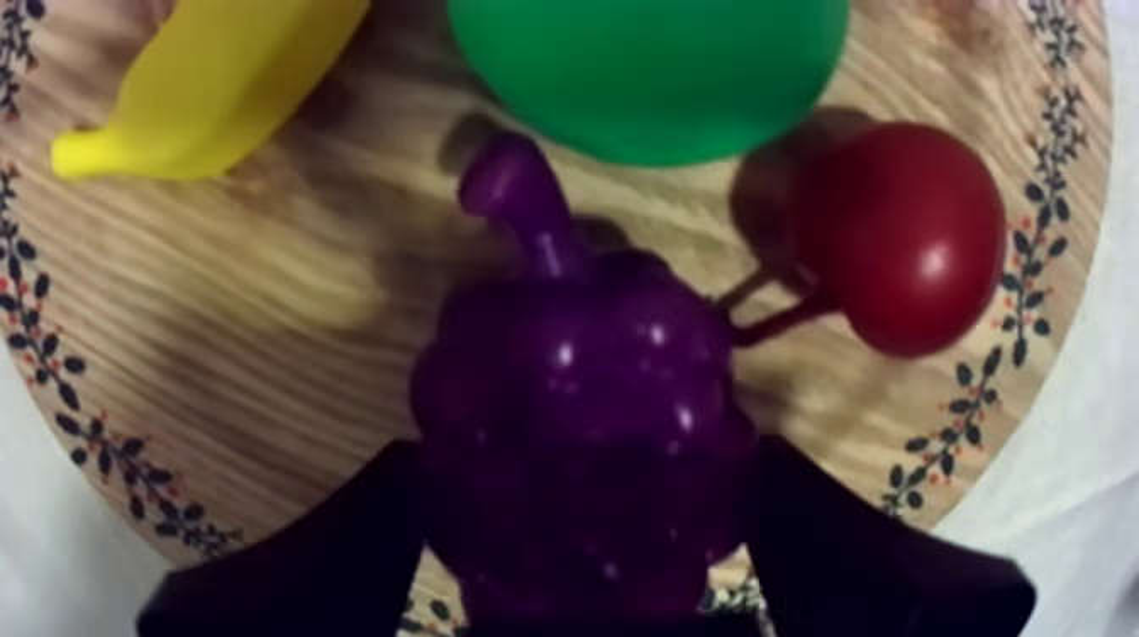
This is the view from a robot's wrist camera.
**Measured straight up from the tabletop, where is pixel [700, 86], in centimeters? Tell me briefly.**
Its height is 5.4 centimeters.

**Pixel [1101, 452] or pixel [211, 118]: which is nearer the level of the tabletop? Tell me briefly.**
It's pixel [1101, 452].

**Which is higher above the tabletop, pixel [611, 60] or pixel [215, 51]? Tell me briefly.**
It's pixel [611, 60].

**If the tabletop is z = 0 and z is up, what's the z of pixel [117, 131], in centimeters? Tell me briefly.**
It's 2.3 centimeters up.

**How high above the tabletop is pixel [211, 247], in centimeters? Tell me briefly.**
Its height is 0.0 centimeters.

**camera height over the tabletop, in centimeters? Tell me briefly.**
The camera is at 14.9 centimeters.

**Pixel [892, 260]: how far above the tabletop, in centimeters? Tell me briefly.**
It's 4.4 centimeters up.

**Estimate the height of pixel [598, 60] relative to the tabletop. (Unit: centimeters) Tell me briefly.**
It's 5.3 centimeters up.

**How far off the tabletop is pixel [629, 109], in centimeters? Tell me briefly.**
Its height is 5.2 centimeters.

